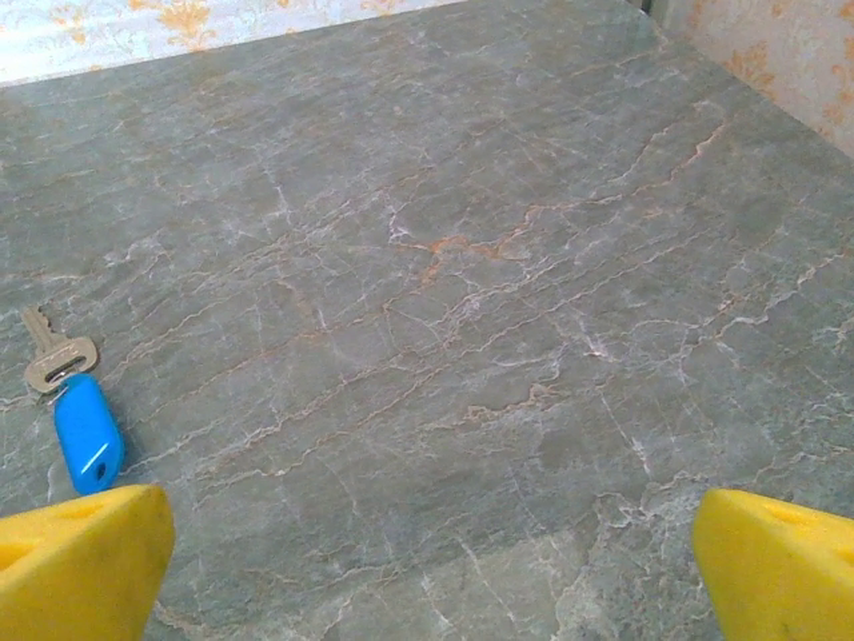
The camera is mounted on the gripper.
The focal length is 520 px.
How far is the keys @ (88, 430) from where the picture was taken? 17.0 cm
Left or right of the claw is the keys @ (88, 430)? Left
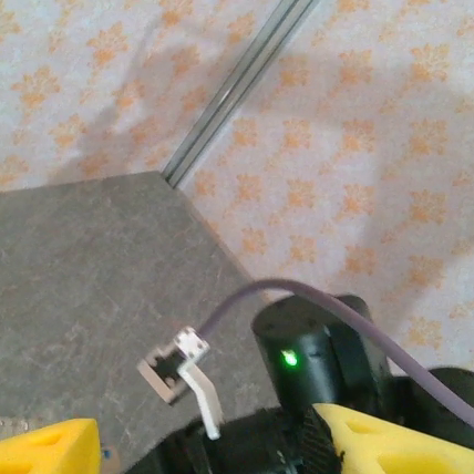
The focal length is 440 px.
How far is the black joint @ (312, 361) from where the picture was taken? 25.0 cm
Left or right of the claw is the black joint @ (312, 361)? Right
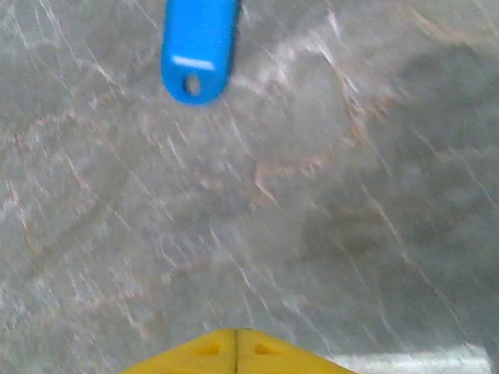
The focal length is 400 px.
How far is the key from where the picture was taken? 10.6 cm
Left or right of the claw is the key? Left
